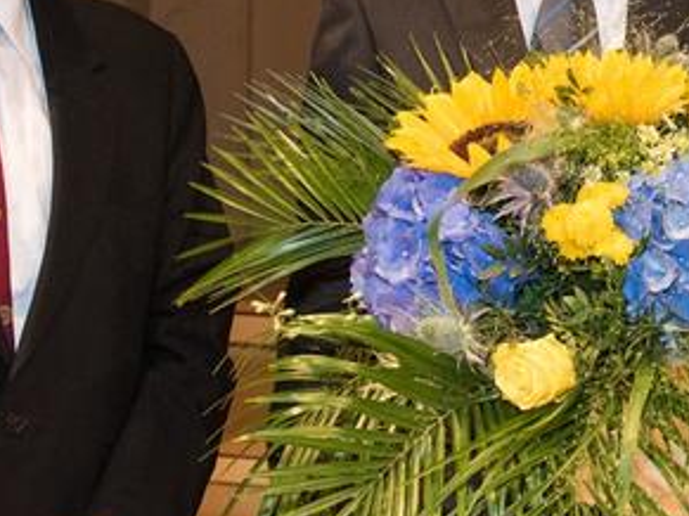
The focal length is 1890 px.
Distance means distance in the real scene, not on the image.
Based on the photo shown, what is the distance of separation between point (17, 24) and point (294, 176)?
453 millimetres

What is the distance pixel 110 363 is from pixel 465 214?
61 cm

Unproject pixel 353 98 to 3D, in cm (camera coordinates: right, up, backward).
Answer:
(1, 18, -208)

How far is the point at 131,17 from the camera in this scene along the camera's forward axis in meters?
2.18

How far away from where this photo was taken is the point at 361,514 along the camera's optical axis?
5.32ft

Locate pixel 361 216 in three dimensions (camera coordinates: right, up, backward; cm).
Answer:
(2, 4, -175)

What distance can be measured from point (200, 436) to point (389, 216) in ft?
1.88

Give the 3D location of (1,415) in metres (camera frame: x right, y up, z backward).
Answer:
(-0.35, -0.16, -1.98)

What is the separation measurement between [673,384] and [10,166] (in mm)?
809

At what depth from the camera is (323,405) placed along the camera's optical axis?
1640mm

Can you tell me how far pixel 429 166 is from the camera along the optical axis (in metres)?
1.60

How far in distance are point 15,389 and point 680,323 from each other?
752 millimetres

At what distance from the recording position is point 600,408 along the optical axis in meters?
1.54

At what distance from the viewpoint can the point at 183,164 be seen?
2136 millimetres

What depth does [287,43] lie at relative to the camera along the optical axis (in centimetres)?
1035

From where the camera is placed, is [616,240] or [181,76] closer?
[616,240]

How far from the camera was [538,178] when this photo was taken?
1.58 m

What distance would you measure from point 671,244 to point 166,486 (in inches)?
29.3

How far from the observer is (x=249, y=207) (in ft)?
6.17
